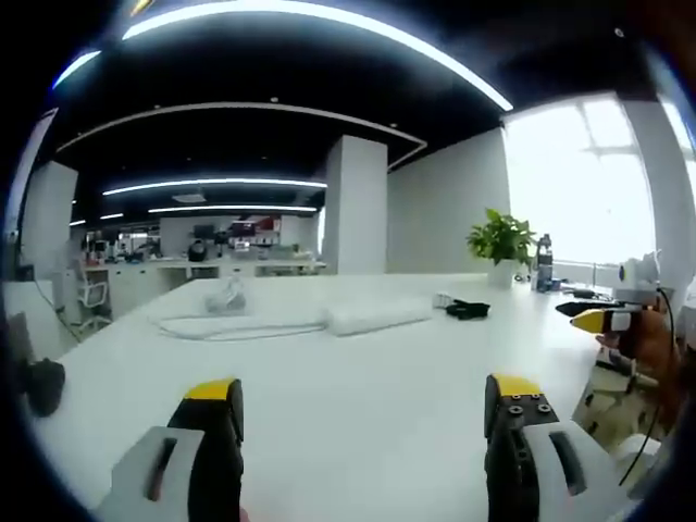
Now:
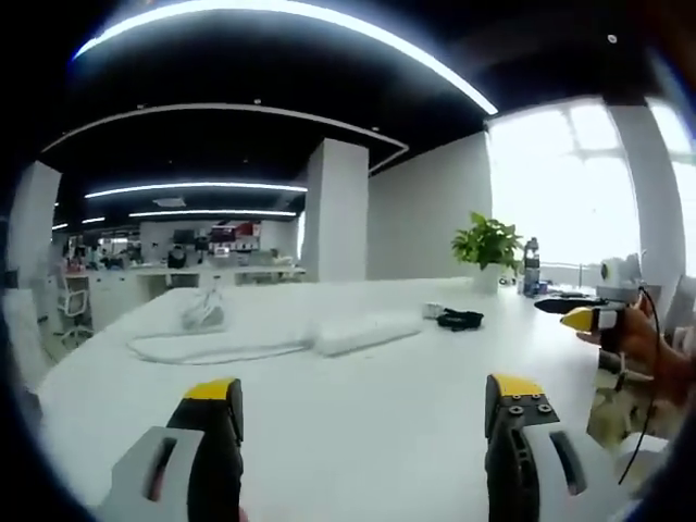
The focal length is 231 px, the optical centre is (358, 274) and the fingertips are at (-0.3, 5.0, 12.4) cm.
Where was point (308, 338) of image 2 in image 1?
[323, 321]
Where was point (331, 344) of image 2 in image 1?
[344, 326]
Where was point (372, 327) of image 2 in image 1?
[384, 313]
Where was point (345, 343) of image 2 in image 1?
[357, 325]
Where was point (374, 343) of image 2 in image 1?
[385, 326]
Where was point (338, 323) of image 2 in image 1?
[351, 308]
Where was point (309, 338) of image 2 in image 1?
[324, 321]
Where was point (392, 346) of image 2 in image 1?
[402, 330]
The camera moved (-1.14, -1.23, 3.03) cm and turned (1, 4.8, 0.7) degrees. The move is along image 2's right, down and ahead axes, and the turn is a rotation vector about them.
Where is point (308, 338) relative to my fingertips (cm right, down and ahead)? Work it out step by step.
In image 1: (323, 321)
Lens distortion: too large to triangulate
Estimated depth ≈ 32.1 cm
Right of the camera ≈ -7.3 cm
Down from the camera ≈ 9.4 cm
Offset = (right, down, depth) - fingertips = (-7.3, 9.4, 32.1) - (-0.3, 5.0, 12.4) = (-7.0, 4.4, 19.7) cm
Between the fingers? no
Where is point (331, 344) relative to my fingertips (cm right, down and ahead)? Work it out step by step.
In image 1: (344, 326)
Lens distortion: too large to triangulate
Estimated depth ≈ 29.8 cm
Right of the camera ≈ -3.7 cm
Down from the camera ≈ 9.4 cm
Offset = (right, down, depth) - fingertips = (-3.7, 9.4, 29.8) - (-0.3, 5.0, 12.4) = (-3.4, 4.4, 17.4) cm
Between the fingers? no
